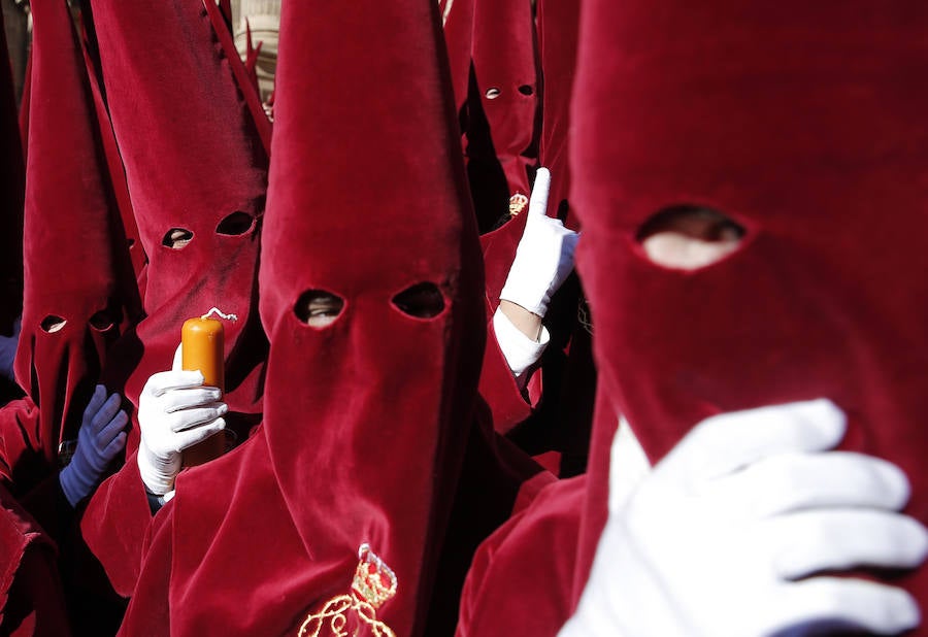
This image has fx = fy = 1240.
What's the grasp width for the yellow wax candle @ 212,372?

0.04 m

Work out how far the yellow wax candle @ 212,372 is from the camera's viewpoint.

1.31 m

